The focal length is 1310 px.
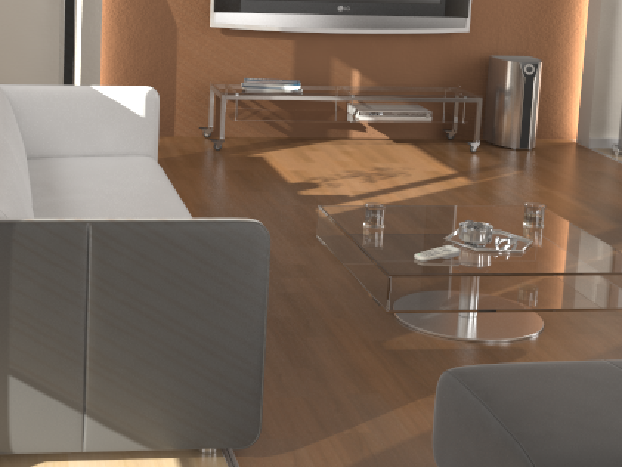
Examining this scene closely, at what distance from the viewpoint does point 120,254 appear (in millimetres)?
3252

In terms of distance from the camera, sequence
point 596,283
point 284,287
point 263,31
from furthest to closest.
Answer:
point 263,31, point 284,287, point 596,283

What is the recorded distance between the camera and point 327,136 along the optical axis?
318 inches

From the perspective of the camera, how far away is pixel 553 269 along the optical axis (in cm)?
439

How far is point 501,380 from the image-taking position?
326 cm

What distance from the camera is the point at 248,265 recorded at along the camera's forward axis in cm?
334

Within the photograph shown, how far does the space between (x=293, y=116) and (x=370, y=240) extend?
3.19 meters

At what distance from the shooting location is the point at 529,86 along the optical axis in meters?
7.92

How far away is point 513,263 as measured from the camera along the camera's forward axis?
14.5ft

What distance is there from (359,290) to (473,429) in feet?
6.27

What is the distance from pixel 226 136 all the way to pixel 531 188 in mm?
1922

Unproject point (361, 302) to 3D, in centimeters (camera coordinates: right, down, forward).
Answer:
(18, 25, 492)

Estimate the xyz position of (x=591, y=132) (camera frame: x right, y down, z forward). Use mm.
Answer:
(1703, -626, 8208)

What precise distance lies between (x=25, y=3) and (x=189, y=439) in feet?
14.3

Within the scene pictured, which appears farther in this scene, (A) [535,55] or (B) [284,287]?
(A) [535,55]

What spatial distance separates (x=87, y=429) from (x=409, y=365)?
130cm

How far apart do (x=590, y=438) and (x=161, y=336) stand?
3.47 ft

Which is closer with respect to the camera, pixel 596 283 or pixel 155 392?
pixel 155 392

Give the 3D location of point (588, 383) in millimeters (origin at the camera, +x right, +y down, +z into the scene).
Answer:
(656, 352, 3264)

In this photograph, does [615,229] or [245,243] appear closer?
[245,243]

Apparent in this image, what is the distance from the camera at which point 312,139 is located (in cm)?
799

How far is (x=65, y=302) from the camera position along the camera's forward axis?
10.7 feet

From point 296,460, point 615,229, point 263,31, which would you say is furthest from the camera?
point 263,31
